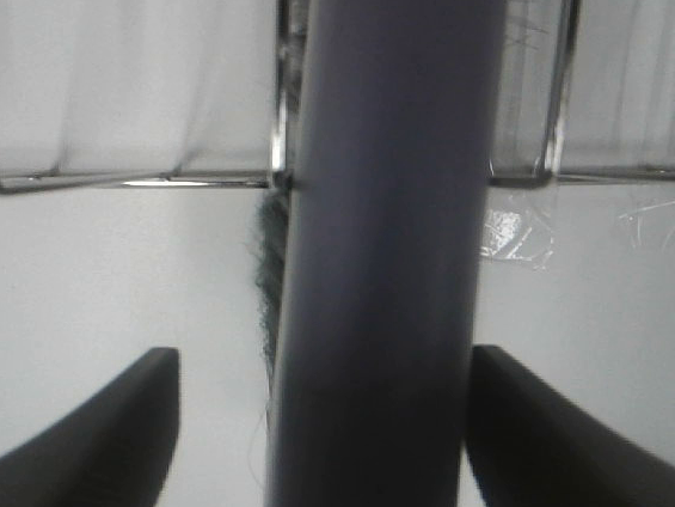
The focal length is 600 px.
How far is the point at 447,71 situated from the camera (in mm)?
100

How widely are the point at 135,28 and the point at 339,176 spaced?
107 mm

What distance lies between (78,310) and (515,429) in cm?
14.7

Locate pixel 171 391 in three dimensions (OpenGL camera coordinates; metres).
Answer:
(-0.031, -0.026, -0.112)

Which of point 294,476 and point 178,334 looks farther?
point 178,334

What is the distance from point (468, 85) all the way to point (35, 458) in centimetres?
8.6

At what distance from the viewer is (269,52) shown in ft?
0.582

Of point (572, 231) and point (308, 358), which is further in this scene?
point (572, 231)

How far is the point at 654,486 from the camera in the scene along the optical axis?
0.074 meters

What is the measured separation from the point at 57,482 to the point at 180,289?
0.123m

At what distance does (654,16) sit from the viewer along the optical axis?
0.177m

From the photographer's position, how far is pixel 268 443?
0.675 ft

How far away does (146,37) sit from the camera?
17.4cm

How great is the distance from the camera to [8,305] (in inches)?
7.54

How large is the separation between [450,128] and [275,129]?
9.1cm

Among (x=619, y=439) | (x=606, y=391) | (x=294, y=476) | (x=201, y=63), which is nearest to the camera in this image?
(x=619, y=439)

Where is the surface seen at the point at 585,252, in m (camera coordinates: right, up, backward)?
(0.079, 0.000, -0.194)

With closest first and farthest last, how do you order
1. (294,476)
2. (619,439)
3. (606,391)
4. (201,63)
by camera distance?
(619,439) → (294,476) → (201,63) → (606,391)

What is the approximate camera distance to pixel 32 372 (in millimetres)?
197

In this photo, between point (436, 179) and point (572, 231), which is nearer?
point (436, 179)

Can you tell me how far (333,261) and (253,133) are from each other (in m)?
0.091

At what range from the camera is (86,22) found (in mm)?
173

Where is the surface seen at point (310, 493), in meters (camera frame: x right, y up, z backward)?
(-0.005, -0.041, -0.106)
